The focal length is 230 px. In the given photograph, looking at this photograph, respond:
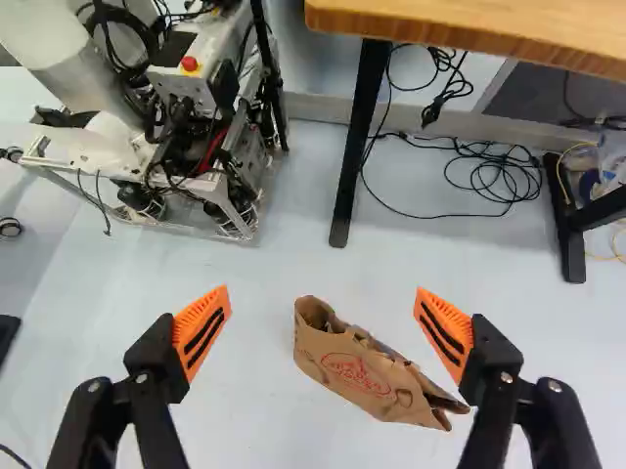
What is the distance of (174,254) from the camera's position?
838 mm

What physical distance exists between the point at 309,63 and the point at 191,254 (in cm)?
83.1

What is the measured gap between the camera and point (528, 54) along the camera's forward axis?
24.4 cm

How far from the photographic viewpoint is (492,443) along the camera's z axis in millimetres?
81

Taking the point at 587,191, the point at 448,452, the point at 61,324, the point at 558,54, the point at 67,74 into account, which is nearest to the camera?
the point at 558,54

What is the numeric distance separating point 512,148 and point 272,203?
1077 mm

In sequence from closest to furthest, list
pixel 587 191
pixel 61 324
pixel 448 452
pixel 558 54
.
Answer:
pixel 558 54
pixel 448 452
pixel 61 324
pixel 587 191

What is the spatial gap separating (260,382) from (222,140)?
0.689m

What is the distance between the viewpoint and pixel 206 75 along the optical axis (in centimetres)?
46.7

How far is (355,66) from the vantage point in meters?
0.847

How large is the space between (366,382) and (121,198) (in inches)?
34.71

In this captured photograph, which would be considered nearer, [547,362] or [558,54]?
[558,54]

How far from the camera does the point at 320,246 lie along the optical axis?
857mm

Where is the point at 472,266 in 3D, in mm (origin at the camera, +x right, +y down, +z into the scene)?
(546, 76, 845)

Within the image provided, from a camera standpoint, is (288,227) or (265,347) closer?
(265,347)

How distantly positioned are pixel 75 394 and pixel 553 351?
1.130 metres

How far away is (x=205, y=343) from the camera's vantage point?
144 millimetres

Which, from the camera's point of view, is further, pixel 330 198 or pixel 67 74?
pixel 330 198

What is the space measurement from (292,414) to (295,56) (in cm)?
120.7

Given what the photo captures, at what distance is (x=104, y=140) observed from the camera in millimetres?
417

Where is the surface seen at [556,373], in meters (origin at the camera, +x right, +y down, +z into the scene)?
(0.761, 0.418, 0.736)

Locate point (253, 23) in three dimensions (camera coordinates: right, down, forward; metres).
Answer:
(-0.178, -0.577, 0.593)

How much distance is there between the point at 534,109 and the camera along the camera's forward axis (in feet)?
2.826
